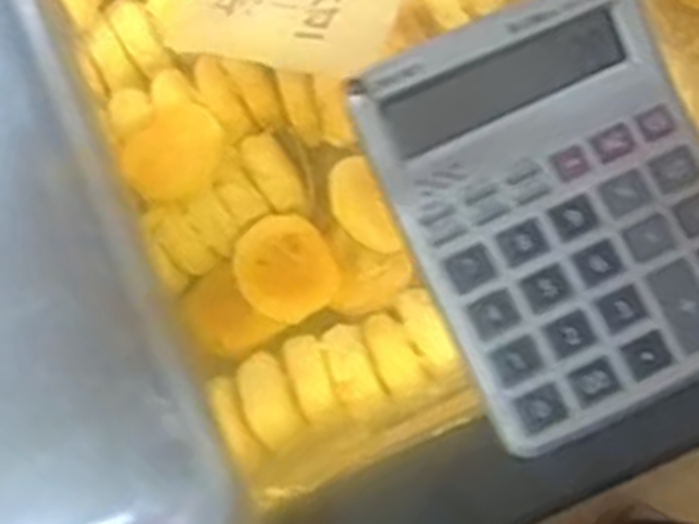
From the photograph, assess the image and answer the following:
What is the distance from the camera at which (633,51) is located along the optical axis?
0.455 metres

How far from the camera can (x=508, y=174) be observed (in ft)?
1.475

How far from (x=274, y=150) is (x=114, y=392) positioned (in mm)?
407

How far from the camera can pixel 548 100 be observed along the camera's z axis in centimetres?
45.3

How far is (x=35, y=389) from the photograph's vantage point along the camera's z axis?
341 millimetres

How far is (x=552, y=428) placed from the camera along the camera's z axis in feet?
1.419

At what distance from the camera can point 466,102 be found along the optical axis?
44.9 centimetres

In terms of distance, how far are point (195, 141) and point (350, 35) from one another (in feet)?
0.389

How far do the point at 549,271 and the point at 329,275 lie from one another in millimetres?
262

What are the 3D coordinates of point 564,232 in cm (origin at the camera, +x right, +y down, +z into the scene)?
(8.9, -1.2, 44.4)

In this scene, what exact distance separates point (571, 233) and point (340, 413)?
249 millimetres

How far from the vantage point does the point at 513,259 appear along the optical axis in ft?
1.453

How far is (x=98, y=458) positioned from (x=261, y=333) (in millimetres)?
354

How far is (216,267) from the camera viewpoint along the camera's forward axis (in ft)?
2.318

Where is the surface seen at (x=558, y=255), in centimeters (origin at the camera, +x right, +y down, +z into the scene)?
(8.6, -0.3, 44.3)

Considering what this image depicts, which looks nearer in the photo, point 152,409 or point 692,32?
point 152,409

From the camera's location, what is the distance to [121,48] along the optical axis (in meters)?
0.730

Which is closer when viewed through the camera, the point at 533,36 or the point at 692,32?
the point at 533,36

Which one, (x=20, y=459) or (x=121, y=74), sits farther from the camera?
(x=121, y=74)

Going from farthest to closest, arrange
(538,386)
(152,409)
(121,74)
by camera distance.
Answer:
(121,74)
(538,386)
(152,409)

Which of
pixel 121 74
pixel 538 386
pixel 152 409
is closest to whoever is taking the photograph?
pixel 152 409

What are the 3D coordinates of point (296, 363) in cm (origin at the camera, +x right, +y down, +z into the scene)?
(-3.2, 6.1, 66.1)

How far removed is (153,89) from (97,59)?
4.1 cm
